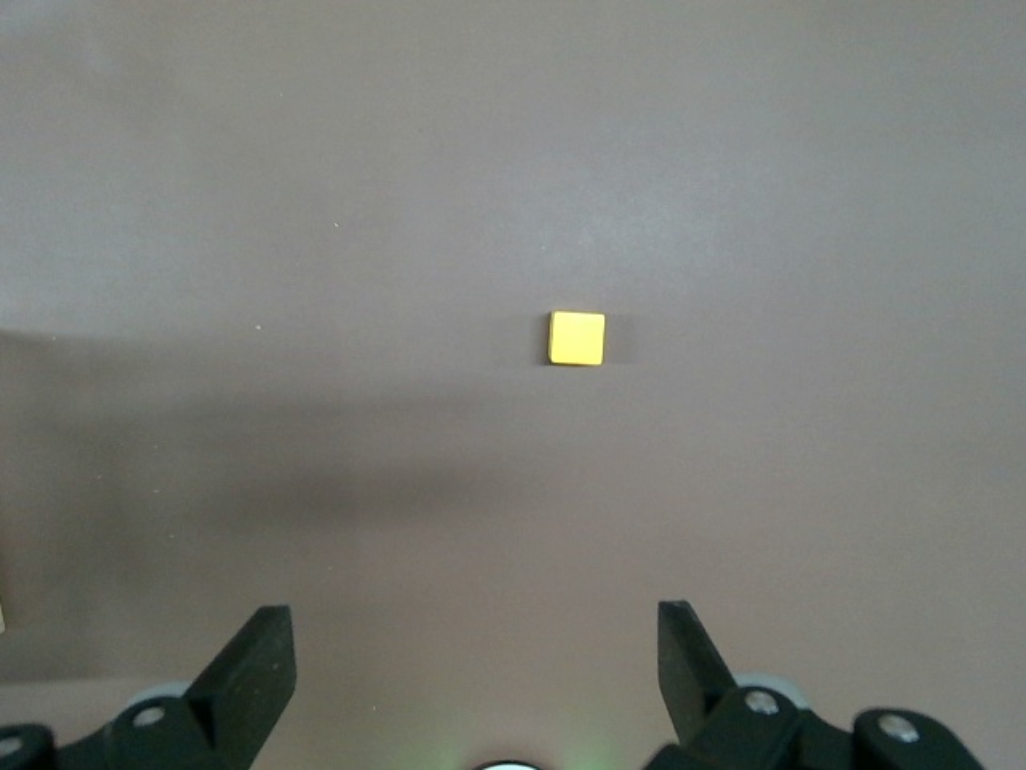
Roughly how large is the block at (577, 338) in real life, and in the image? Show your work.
Real span ≈ 5.3 cm
Edge pixels: (550, 338), (603, 338)
Apparent span = 603 − 550 = 53 px
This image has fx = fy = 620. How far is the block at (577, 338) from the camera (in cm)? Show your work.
Depth = focal length × real span / apparent span = 620 × 5.3 / 53 = 62.0 cm
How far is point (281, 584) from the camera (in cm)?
69.8
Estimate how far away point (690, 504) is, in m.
0.682
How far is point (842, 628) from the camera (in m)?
0.701
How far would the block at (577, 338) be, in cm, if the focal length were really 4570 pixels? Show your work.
Depth = focal length × real span / apparent span = 4570 × 5.3 / 53 = 457.0 cm
